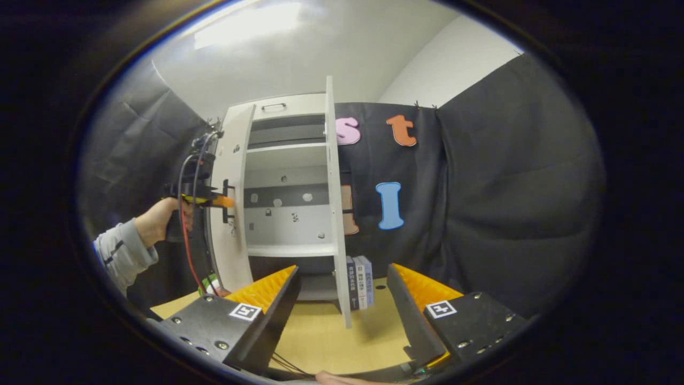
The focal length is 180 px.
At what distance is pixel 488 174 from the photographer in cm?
71.9

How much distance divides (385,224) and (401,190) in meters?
0.272

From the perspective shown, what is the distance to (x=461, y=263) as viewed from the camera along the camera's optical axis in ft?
2.792

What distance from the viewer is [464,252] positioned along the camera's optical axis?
0.842 metres

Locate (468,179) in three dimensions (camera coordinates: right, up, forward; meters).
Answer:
(0.798, 0.125, 0.873)

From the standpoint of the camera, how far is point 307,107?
2.116 feet

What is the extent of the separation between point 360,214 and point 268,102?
857mm

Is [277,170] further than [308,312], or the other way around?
[277,170]

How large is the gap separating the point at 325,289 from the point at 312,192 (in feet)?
1.871

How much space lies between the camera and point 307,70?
1574 millimetres

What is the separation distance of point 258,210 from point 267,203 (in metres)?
0.065

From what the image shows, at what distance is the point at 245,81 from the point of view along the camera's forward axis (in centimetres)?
140.9

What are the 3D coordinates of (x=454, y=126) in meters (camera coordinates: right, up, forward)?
(0.817, 0.584, 0.962)

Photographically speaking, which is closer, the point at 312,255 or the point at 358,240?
the point at 312,255

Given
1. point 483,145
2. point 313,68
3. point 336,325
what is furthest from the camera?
point 313,68

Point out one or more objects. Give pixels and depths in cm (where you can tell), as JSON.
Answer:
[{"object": "wooden floor", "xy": [326, 342]}, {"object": "white shoe cabinet", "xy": [286, 160], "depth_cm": 74.8}]

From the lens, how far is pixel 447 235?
3.370ft

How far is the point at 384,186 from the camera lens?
3.422ft
